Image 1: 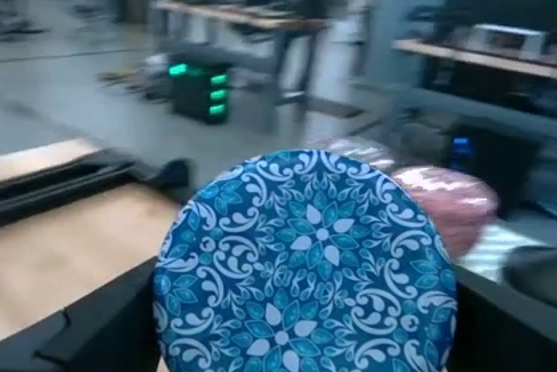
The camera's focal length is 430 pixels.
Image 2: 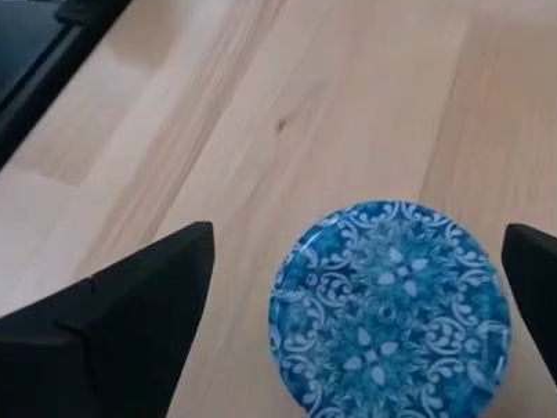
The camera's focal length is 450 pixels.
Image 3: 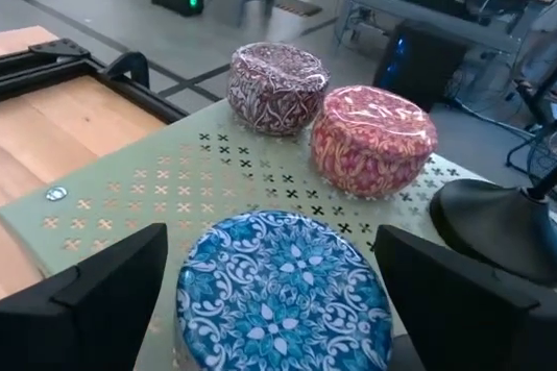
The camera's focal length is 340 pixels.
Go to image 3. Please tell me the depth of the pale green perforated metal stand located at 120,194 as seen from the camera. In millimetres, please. About 162 mm.
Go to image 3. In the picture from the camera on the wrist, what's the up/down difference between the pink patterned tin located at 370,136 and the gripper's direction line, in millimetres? Shift 17 mm up to line up.
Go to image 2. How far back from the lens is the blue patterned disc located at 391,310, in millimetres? It's 114 mm away.
